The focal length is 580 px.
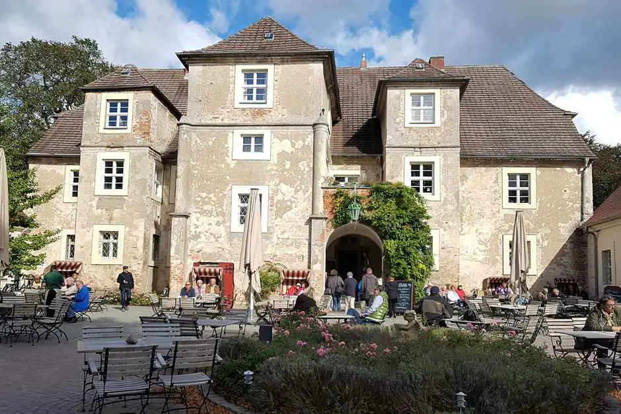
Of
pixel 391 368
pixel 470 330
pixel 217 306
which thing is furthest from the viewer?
pixel 217 306

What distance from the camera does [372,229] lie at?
76.8 ft

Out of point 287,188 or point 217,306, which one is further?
point 287,188

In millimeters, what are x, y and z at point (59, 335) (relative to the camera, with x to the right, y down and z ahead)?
(-6178, 3166, 14195)

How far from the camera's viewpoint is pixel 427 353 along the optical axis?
8672 millimetres

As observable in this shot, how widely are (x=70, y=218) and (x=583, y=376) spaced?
2539 centimetres

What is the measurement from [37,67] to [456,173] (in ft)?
105

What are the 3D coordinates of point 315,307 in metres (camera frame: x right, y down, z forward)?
(0.12, 2.49, 14.30)

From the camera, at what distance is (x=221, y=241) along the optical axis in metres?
23.5

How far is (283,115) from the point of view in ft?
78.6

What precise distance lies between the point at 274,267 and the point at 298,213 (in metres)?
2.37

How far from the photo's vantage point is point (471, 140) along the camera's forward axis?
1062 inches

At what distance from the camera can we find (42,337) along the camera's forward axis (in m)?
13.8

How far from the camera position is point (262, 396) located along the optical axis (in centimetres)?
708

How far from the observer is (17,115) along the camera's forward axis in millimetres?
37562

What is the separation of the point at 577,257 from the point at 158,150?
19.5 m

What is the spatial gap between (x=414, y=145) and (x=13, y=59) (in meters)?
31.6

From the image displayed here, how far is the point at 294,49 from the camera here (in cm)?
2416

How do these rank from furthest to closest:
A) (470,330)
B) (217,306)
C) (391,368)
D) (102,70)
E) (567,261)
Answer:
(102,70) → (567,261) → (217,306) → (470,330) → (391,368)

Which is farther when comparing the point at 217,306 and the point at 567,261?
the point at 567,261

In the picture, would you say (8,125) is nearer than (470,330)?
No

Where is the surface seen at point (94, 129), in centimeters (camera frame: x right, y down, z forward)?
(-962, -348, 2577)

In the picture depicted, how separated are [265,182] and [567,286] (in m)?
13.9
